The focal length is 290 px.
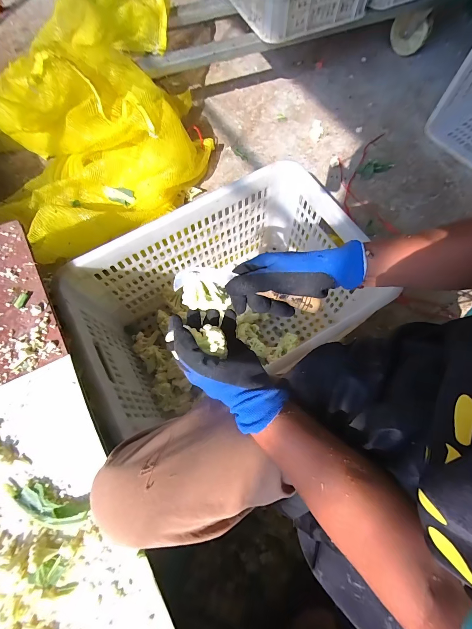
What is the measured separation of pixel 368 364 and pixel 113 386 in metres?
0.400

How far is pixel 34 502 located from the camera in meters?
0.318

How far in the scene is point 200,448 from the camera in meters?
0.288

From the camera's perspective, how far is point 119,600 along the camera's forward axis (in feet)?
0.967

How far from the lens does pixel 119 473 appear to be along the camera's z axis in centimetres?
26.7

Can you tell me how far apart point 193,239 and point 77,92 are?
1.640 ft

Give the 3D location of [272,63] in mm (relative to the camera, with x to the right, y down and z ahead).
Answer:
(140, -953, 1079)

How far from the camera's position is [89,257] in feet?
1.729

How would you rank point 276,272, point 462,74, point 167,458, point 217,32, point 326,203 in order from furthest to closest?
1. point 217,32
2. point 462,74
3. point 326,203
4. point 276,272
5. point 167,458

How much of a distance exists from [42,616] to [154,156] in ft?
2.853

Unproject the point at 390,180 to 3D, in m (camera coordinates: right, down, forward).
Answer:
(0.501, -0.434, 0.921)

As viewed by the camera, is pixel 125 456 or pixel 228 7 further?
pixel 228 7

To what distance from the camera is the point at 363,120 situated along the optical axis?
1.022m

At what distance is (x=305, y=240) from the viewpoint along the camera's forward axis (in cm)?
69.4

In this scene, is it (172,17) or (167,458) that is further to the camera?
(172,17)

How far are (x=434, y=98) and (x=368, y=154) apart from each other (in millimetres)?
327

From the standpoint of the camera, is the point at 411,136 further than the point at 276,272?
Yes

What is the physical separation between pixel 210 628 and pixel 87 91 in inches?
48.78

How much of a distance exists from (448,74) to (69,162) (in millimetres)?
1338

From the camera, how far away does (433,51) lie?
104.8cm

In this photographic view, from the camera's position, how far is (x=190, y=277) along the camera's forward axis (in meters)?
0.357

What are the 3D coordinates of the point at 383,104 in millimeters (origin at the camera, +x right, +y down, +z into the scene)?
(534, -762, 1028)

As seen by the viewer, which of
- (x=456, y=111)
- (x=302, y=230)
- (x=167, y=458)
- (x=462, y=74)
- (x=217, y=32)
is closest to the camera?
(x=167, y=458)
